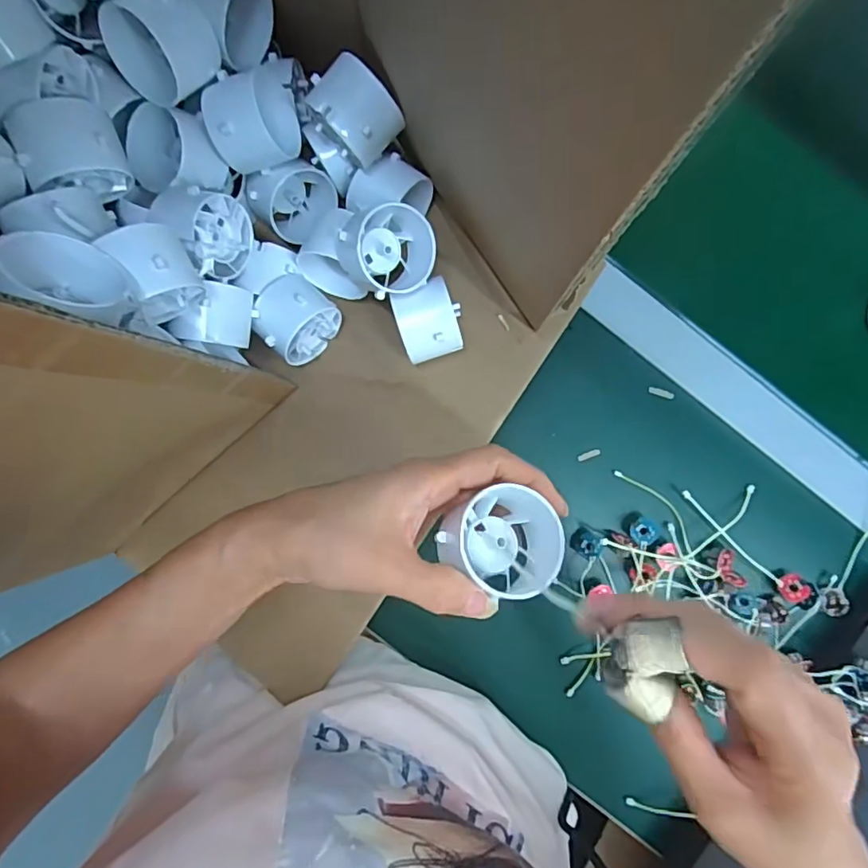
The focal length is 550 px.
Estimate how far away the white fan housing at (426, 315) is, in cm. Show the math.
Edges: (431, 277), (455, 352)
True span ≈ 5.1 cm
Span in the image = √((455 - 431)² + (352 - 277)²) = 79 px
Depth = focal length × true span / span in the image = 550 × 5.1 / 79 = 35.5 cm
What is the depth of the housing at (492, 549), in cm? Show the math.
Edges: (434, 541), (565, 541)
True span ≈ 6.2 cm
Span in the image = 565 - 434 = 131 px
Depth = focal length × true span / span in the image = 550 × 6.2 / 131 = 26.0 cm
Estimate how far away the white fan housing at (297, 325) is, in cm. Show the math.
Edges: (261, 291), (326, 347)
True span ≈ 5.7 cm
Span in the image = √((326 - 261)² + (347 - 291)²) = 86 px
Depth = focal length × true span / span in the image = 550 × 5.7 / 86 = 36.5 cm
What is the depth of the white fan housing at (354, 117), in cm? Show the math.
Edges: (326, 71), (389, 145)
True span ≈ 5.6 cm
Span in the image = √((389 - 326)² + (145 - 71)²) = 97 px
Depth = focal length × true span / span in the image = 550 × 5.6 / 97 = 31.8 cm
